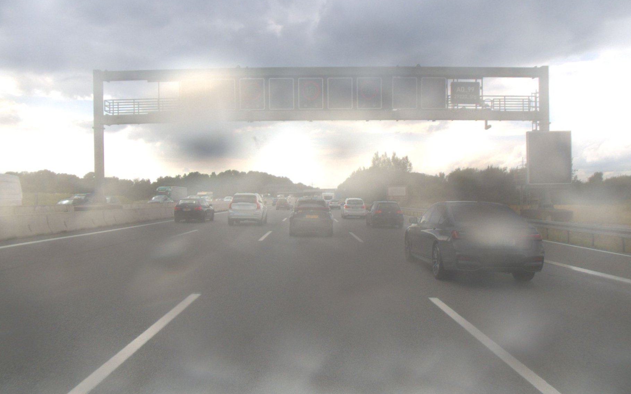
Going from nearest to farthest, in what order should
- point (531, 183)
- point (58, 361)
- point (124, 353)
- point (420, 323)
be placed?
point (58, 361)
point (124, 353)
point (420, 323)
point (531, 183)

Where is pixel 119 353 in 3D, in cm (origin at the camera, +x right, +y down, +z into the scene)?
(-201, 153, 574)

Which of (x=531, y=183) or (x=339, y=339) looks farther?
(x=531, y=183)

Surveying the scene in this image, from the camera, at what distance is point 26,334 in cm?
637

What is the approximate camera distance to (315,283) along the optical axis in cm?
1040

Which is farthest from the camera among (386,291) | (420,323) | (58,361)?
(386,291)

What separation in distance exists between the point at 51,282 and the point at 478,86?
93.8ft

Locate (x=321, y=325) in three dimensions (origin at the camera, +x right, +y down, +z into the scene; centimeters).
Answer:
(7, 152, 695)

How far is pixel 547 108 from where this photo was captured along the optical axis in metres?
33.5

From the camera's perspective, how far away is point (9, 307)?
7.77 m

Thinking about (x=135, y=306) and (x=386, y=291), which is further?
(x=386, y=291)

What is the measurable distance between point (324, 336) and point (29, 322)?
372 cm

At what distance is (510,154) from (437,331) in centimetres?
2895

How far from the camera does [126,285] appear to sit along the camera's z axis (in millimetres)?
9993

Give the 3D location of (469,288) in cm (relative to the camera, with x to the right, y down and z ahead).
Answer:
(258, 146, 935)

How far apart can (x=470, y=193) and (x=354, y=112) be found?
970 inches

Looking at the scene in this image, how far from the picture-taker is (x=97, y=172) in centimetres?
3341

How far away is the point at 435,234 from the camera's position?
9.47m

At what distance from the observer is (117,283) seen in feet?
33.6

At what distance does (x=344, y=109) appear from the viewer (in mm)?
33501

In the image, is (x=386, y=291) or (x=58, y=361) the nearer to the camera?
(x=58, y=361)

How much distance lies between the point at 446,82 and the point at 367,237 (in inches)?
547

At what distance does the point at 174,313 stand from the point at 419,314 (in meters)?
3.35
